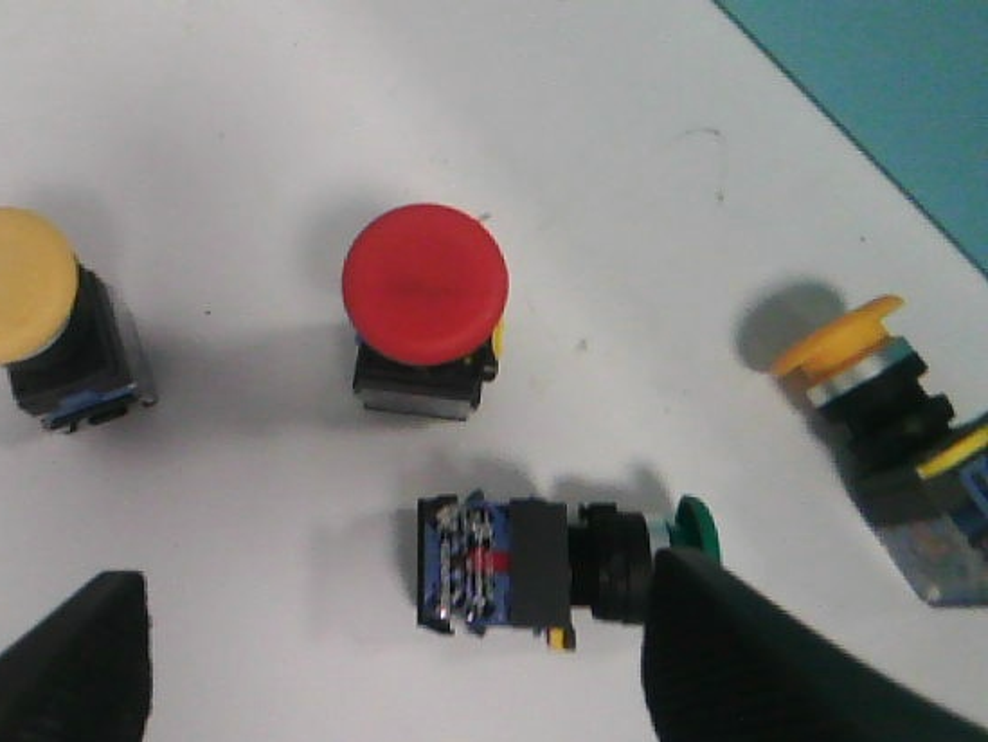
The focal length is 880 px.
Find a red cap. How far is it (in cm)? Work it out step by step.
Position in the image: (425, 271)
Edges: (342, 284), (506, 284)
Span in pixels = 506 - 342 = 164 px
Real span ≈ 3.8 cm
Depth = focal length × real span / span in pixels = 880 × 3.8 / 164 = 20.4 cm
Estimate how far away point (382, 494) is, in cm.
26.4
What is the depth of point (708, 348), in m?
0.272
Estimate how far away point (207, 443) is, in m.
0.268
